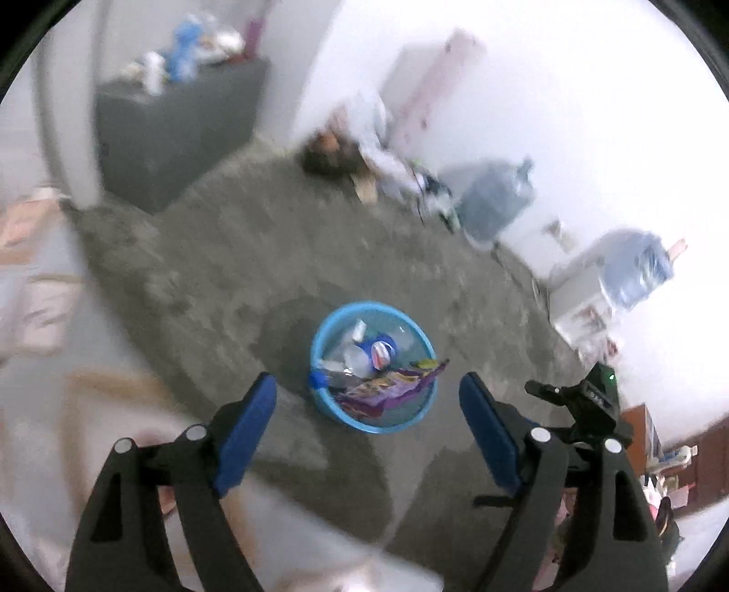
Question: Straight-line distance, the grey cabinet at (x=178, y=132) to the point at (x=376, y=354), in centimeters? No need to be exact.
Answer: Approximately 78 cm

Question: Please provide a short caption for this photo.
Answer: A gripper is positioned above a grey floor on which a round blue container holds assorted items.

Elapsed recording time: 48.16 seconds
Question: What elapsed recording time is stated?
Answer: The stated elapsed recording time is 48.16 seconds.

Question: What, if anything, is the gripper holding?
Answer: Nothing

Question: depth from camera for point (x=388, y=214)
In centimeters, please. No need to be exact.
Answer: Approximately 108 cm

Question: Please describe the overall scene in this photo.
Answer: The photo shows an indoor space with a smooth grey floor and white walls, viewed from above an open gripper. A round blue container with several items inside stands on the floor, and large clear water jugs are near the wall. A blurred, patterned surface extends along the left side.

